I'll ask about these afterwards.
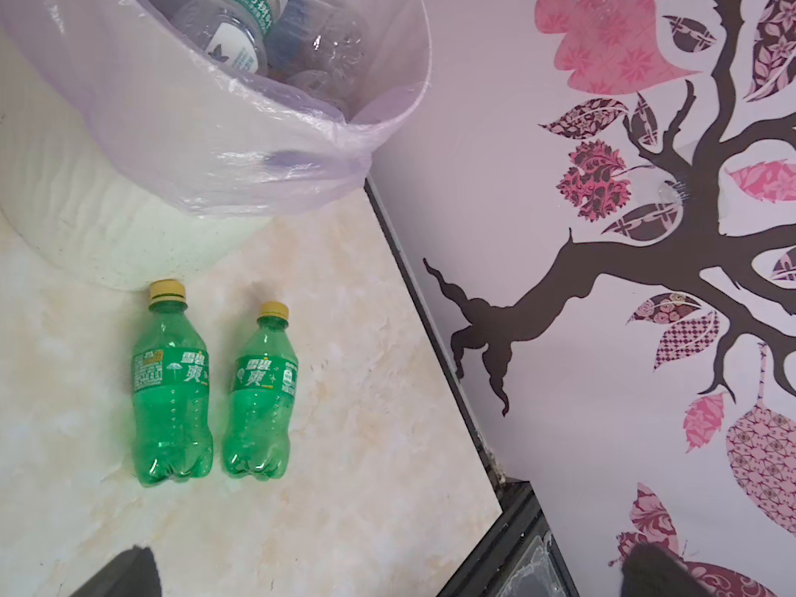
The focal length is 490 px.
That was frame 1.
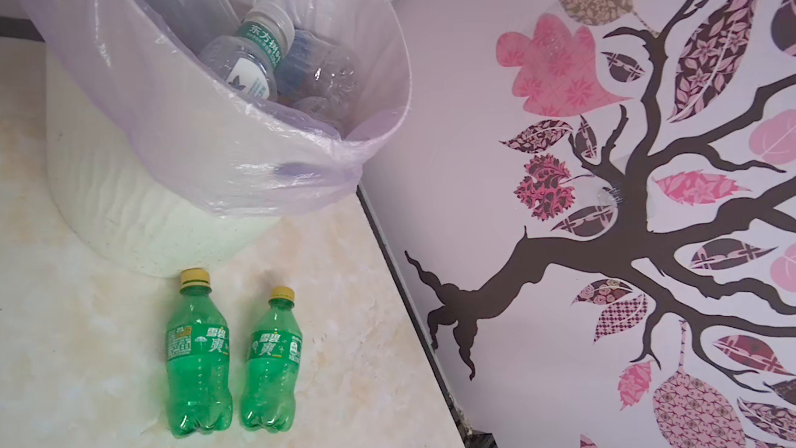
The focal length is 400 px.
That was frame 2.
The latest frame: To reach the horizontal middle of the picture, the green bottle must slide right.
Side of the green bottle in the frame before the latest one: left.
